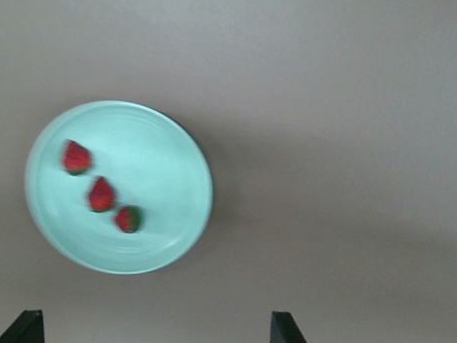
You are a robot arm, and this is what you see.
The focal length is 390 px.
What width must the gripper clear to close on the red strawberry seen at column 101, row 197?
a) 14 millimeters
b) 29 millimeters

b

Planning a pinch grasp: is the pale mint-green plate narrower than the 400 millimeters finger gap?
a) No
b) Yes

b

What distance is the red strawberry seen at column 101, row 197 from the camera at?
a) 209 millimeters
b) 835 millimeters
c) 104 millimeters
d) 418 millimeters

d

